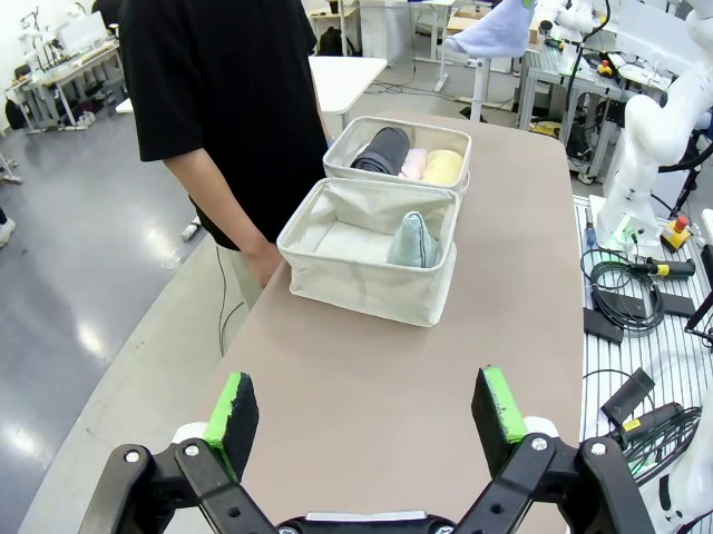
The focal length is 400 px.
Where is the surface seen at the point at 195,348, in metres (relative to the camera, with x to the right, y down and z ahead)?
(-0.718, 0.347, 1.709)

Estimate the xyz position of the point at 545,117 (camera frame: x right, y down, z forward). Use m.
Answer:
(1.419, -1.151, 2.623)

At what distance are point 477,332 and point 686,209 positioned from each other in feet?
8.05

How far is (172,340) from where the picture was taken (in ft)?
5.71

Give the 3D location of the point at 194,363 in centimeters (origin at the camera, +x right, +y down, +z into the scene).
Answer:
(-70.4, 40.2, 165.4)

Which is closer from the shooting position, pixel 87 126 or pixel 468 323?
pixel 468 323

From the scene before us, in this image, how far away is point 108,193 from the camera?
103.94 inches

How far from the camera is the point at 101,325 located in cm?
182.1

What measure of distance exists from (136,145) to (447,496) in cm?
365.4

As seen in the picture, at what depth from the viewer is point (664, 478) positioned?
15.80 inches

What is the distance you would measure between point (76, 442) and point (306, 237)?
5.003ft

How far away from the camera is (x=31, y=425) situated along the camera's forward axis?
1.42 metres

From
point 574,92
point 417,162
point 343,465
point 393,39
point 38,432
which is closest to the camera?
point 343,465

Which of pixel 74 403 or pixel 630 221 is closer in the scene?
pixel 630 221

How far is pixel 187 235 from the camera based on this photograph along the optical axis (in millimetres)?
2223

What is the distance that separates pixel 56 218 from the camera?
249.7 cm

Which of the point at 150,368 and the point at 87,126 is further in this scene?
the point at 87,126

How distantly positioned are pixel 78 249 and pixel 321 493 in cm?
252.6

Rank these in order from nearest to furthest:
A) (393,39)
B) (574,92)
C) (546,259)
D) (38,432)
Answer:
(546,259)
(38,432)
(574,92)
(393,39)

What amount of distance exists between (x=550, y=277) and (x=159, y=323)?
173.8 centimetres

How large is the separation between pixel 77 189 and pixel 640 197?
360.0 cm

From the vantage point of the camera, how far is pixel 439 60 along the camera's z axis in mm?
3757

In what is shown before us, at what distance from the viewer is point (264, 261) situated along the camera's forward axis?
0.86 m
